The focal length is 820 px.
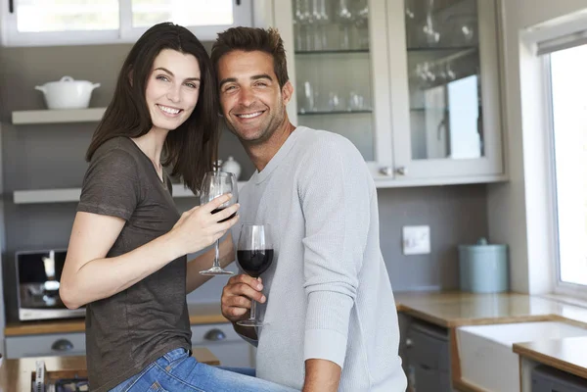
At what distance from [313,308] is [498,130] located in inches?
93.9

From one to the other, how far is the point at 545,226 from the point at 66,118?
2.17 meters

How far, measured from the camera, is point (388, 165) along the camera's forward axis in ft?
12.2

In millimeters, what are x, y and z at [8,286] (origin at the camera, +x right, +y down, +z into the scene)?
(-1346, 427, 3893)

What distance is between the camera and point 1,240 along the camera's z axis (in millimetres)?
3824

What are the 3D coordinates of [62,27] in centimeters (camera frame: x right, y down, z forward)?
(-112, -81, 399)

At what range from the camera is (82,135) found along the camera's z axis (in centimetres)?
393

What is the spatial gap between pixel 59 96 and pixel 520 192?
2102mm

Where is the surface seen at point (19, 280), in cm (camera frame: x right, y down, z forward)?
(-120, 37, 360)

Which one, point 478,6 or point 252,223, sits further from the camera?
point 478,6

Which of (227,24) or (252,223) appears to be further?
(227,24)

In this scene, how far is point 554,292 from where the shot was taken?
3646 mm

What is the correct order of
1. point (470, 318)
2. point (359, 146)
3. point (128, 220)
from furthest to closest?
point (359, 146) → point (470, 318) → point (128, 220)

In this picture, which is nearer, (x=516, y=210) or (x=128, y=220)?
(x=128, y=220)

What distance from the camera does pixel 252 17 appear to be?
4.04 m

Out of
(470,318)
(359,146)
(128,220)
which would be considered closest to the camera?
(128,220)

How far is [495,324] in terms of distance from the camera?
3080 millimetres

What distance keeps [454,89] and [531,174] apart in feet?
1.72

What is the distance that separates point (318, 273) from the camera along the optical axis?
1.65 meters

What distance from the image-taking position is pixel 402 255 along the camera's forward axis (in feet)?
13.6

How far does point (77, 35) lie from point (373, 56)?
143 centimetres

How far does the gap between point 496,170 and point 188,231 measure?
8.17 feet

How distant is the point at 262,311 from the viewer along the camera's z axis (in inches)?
72.5
